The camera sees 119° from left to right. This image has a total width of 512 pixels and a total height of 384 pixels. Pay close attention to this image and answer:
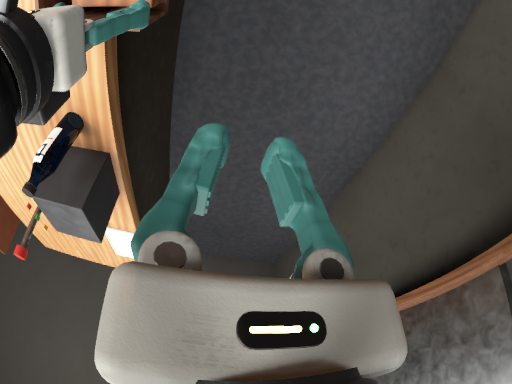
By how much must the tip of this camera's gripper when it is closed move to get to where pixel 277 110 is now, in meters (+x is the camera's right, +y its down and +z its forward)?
(0.127, -0.441, 1.224)

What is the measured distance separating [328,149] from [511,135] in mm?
1121

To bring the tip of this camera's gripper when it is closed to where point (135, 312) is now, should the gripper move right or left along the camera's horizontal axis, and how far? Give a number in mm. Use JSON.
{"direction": "left", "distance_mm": 17}

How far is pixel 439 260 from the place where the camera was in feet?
2.924

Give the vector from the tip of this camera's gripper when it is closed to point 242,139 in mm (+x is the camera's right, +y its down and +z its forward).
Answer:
(-80, -308, 1404)

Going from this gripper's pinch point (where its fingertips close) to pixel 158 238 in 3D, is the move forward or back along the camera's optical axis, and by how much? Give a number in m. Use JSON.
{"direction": "back", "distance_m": 0.055}

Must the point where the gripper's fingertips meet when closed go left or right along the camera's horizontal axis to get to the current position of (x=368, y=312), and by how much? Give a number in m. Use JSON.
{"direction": "right", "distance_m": 0.032}

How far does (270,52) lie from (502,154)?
45.16 inches

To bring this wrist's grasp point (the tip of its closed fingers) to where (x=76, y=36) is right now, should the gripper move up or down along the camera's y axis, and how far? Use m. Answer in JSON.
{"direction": "up", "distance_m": 0.063}

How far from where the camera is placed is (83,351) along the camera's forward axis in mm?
1824

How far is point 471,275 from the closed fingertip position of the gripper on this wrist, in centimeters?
87.5

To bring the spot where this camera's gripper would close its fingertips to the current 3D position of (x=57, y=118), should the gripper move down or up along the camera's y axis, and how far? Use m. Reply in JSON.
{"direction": "up", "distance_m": 0.161}

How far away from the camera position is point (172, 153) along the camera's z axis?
1627 mm

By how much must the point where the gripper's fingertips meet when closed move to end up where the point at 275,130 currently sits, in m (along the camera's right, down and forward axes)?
(0.123, -0.351, 1.341)

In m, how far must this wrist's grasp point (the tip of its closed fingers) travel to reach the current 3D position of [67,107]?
0.563

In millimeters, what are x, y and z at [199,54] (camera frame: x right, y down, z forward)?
(-281, -683, 1075)

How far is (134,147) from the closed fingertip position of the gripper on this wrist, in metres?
0.786

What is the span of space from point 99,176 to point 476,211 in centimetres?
132.7

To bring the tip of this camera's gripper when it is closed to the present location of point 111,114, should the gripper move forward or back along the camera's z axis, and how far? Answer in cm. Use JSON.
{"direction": "forward", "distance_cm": 34.6}

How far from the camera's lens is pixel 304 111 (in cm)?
134.2
